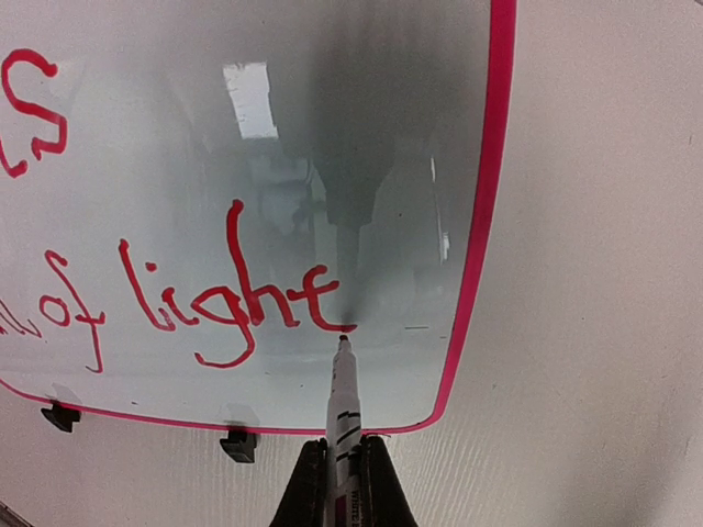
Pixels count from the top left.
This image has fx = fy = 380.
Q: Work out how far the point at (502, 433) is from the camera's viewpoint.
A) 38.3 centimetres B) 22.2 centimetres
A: B)
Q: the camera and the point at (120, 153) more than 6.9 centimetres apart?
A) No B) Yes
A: B)
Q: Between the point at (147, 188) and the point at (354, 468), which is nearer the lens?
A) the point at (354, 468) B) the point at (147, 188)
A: A)
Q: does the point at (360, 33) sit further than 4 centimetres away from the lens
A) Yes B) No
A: A)
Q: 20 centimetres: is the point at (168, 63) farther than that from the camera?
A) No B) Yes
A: A)
